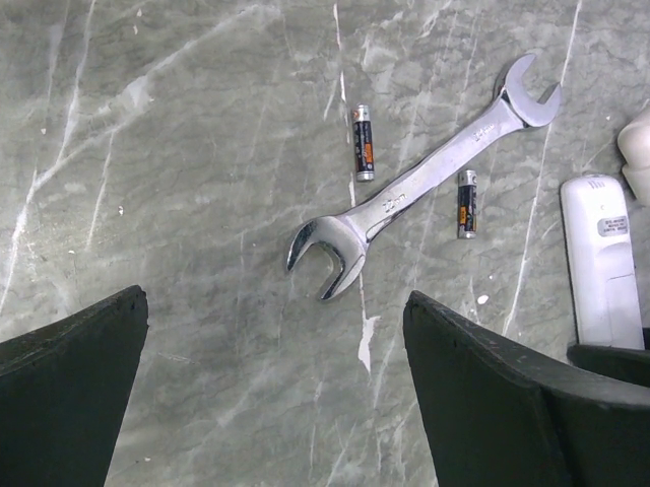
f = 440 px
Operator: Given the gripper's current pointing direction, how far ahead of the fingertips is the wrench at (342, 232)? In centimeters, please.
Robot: 7.6 cm along the approach axis.
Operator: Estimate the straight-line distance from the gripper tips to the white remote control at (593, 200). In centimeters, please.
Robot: The fingertips are 25.4 cm from the white remote control at (593, 200).
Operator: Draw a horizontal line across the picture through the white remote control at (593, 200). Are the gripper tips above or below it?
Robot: In the picture, the gripper tips are below the white remote control at (593, 200).
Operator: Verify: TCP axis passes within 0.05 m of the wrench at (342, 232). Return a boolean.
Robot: false
